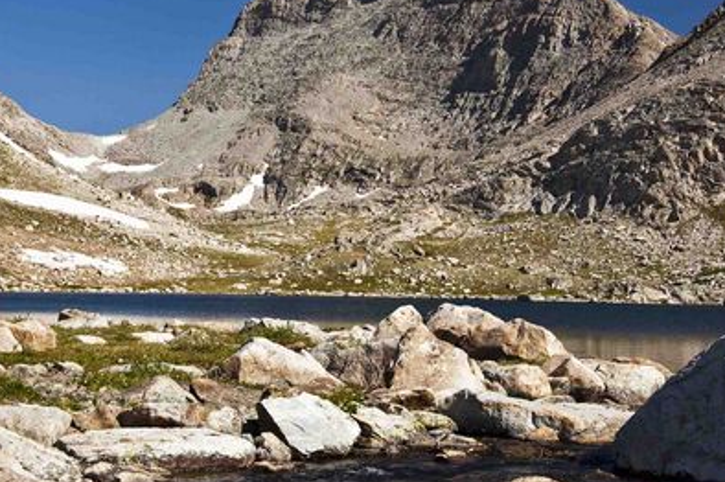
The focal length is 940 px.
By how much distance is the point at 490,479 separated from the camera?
90.7 feet

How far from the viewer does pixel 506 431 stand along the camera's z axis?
34.9 metres

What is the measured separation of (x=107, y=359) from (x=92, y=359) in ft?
2.27

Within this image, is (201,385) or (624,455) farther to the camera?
(201,385)

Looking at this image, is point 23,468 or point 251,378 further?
point 251,378

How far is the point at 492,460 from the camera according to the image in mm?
30598

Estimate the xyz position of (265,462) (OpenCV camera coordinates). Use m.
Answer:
(-2.94, 6.74, 28.48)

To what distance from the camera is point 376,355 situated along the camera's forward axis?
140 ft

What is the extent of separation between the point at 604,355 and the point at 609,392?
89.8 feet

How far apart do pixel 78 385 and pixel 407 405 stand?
13.1 meters

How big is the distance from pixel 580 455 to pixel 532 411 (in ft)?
12.9

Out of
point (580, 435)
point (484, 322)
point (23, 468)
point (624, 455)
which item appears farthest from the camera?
point (484, 322)

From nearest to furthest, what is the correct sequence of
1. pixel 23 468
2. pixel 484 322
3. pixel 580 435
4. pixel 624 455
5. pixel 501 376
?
pixel 23 468 < pixel 624 455 < pixel 580 435 < pixel 501 376 < pixel 484 322

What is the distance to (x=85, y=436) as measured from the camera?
2700 cm

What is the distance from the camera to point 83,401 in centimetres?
3287

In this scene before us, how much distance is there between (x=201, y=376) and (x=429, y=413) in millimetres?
9928

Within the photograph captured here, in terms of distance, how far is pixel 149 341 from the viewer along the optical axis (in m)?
54.2

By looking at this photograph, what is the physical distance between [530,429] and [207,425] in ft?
39.2

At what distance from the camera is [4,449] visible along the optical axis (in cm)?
2399

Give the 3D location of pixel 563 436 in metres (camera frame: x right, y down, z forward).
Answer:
(7.31, 7.15, 34.99)

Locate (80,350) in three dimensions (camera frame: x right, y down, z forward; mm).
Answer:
(-14377, 5590, 47038)

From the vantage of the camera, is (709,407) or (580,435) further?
(580,435)

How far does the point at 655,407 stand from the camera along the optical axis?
28501 mm
